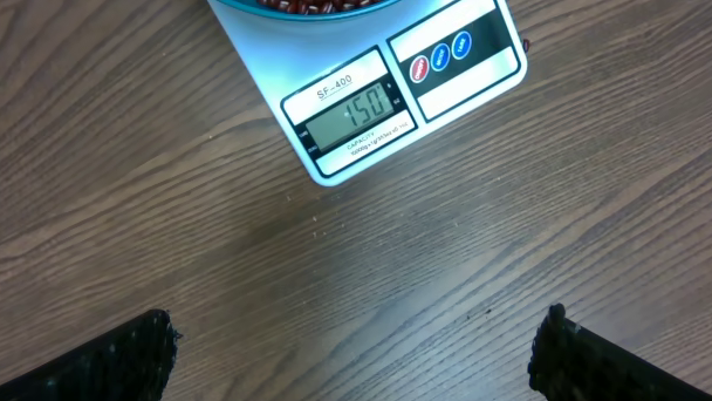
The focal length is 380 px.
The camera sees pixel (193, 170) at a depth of 10 inches.
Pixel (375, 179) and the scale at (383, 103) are 2 inches apart.
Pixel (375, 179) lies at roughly 10 inches from the camera.
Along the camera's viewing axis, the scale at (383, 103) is 9 inches out.
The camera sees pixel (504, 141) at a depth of 10 inches.
